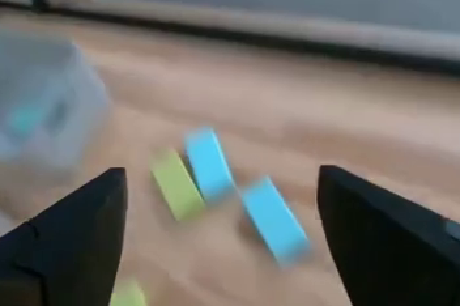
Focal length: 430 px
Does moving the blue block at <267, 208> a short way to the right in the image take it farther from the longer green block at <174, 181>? yes
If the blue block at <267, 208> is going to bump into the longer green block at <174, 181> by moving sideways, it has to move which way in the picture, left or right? left
